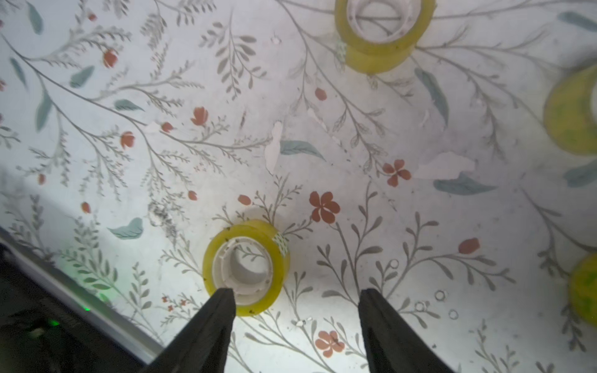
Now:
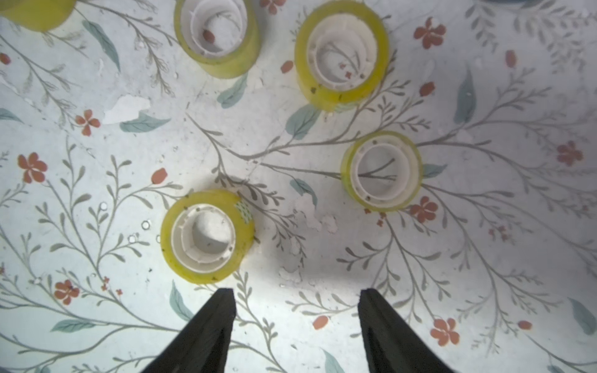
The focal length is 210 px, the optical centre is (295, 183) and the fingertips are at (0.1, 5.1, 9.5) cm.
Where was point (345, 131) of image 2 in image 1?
out of view
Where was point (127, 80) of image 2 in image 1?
[454, 136]
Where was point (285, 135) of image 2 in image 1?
out of view
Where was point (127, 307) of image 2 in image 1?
out of view
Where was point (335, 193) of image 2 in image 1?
out of view
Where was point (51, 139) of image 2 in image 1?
[351, 181]
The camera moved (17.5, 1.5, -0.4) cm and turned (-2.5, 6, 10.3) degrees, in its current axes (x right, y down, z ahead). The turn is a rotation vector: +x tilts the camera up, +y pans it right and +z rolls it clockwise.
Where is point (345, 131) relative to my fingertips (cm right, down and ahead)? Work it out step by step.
Same point in image 1: out of view, so can't triangulate
Estimated depth ≈ 12.7 cm
Right of the camera ≈ 3.0 cm
Down from the camera ≈ -2.9 cm
Offset = (right, down, depth) − fingertips = (3.0, -2.9, 12.7) − (0.1, 5.1, 9.5) = (2.9, -8.0, 3.2) cm
Between the fingers? no
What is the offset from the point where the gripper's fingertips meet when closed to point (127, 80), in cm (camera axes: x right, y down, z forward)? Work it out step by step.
Same point in image 1: (454, 136)
Lens distortion: small
Corrected for the turn = (454, 136) rotated by (2.5, -6, -10.3) degrees = (413, 105)
Shift in x = 413 − 127 = 286 px
Pixels from centre = 413 − 295 = 118 px
Depth = (focal length × move right − pixels from centre × move ahead) ÷ shift = (210 × 17.5 − 118 × (-0.4)) ÷ 286 = (3675 − (-47.2)) ÷ 286 = 3722.2 ÷ 286 = 13.0 cm
Right of the camera ≈ -10.4 cm
Down from the camera ≈ -6.0 cm
Offset = (right, down, depth) − fingertips = (-10.4, -6.0, 13.0) − (0.1, 5.1, 9.5) = (-10.5, -11.1, 3.5) cm
Between the fingers? no
